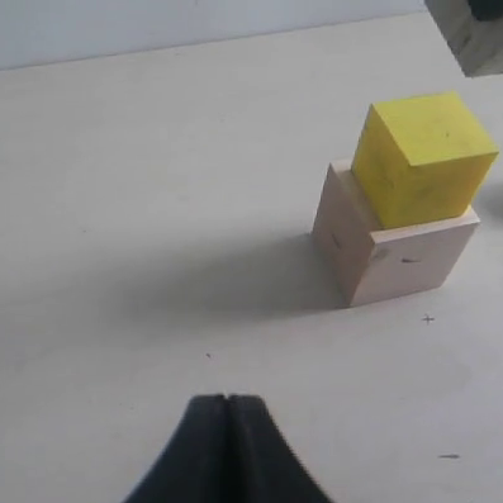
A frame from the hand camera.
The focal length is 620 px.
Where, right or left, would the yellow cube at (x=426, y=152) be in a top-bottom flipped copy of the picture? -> Right
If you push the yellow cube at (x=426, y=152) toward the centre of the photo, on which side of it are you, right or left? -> Right
